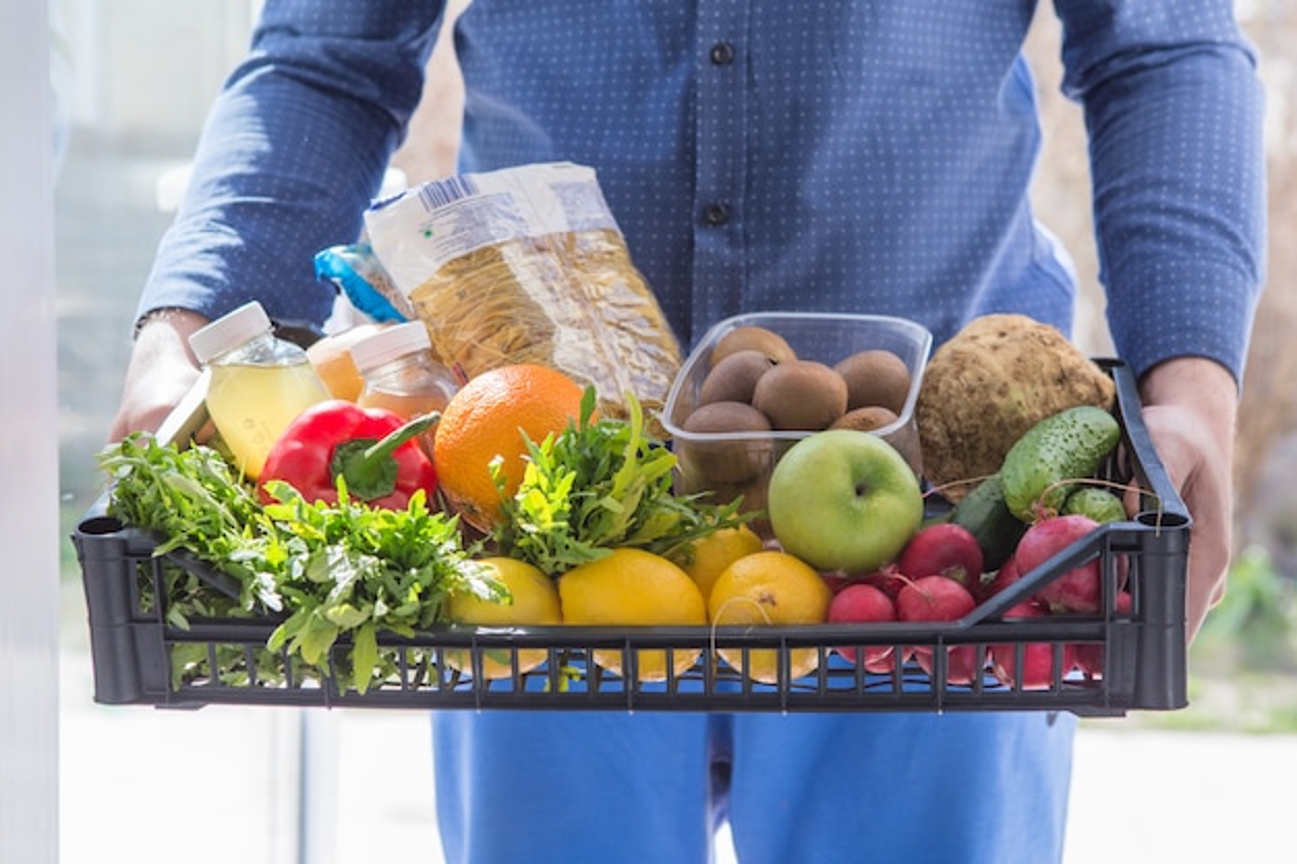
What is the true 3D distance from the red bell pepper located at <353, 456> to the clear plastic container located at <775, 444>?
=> About 0.22 m.
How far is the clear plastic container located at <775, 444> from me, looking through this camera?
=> About 1.31 m.
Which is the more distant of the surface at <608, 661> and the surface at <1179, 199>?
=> The surface at <1179, 199>.
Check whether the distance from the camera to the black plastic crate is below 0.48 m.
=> No.
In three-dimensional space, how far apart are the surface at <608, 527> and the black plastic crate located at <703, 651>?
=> About 0.09 m.
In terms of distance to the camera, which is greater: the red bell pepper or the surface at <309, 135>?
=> The surface at <309, 135>.
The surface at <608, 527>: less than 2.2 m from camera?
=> Yes.
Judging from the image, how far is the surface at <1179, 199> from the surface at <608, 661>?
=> About 0.57 m.
